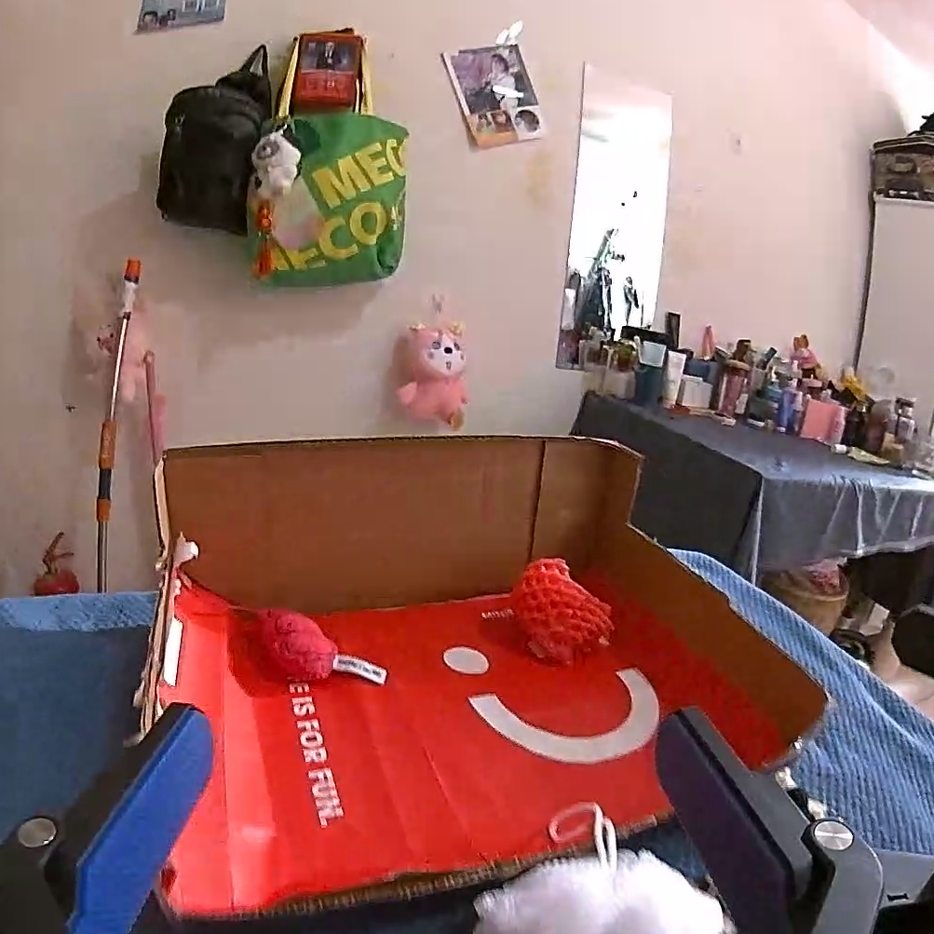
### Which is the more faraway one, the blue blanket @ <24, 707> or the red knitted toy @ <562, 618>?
red knitted toy

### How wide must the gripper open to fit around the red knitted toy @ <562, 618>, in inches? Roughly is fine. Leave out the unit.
3

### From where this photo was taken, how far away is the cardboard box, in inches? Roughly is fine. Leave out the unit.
16

